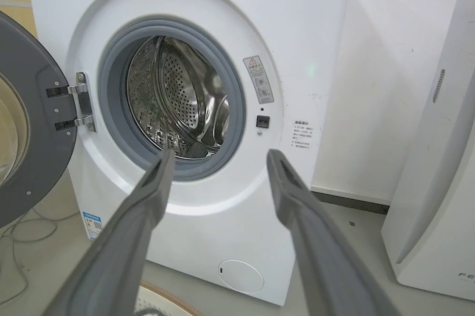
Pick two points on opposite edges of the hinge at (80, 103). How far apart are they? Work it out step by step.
Physical span ≈ 11.3 cm
Endpoints: (76, 75), (83, 124)
Span in pixels = √((83 − 76)² + (124 − 75)²) = 49 px
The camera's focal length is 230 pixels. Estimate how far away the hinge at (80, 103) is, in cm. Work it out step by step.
Depth = focal length × physical span / span in pixels = 230 × 11.3 / 49 = 53.0 cm
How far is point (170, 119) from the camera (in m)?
0.903
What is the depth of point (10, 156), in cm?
42.1
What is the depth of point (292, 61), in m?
0.346
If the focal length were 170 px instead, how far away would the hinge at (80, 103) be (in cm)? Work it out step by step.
Depth = focal length × physical span / span in pixels = 170 × 11.3 / 49 = 39.2 cm
